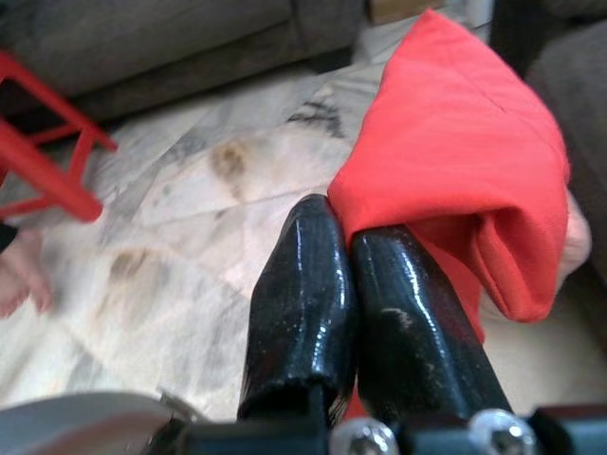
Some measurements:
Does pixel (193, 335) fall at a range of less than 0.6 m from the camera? No
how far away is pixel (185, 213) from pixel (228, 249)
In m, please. 0.189 m
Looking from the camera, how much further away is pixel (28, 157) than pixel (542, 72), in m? 0.406 m
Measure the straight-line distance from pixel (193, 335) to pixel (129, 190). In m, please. 0.536 m
